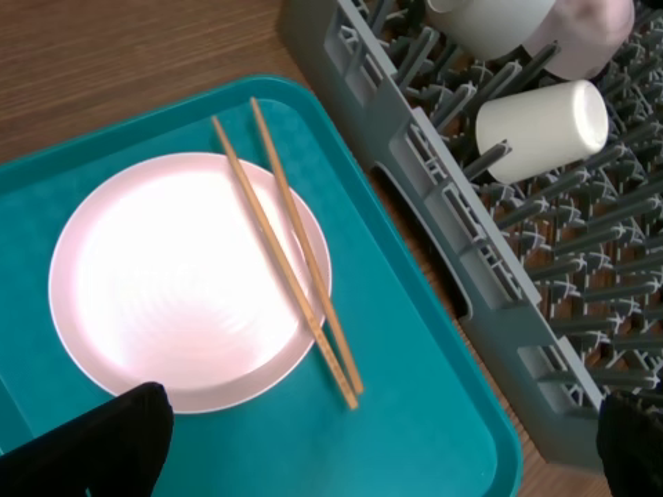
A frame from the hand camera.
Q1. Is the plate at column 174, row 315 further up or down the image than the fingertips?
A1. up

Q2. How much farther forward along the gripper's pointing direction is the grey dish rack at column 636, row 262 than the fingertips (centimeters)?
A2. 31.2 cm

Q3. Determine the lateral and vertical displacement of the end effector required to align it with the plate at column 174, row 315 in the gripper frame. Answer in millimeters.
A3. 153 mm to the left, 113 mm down

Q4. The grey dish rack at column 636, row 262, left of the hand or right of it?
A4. right

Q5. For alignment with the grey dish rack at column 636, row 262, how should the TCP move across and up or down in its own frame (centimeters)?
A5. 24.1 cm to the right, 13.0 cm down

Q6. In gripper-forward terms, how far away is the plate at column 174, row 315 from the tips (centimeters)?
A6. 19.8 cm

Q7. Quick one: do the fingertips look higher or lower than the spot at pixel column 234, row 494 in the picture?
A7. higher

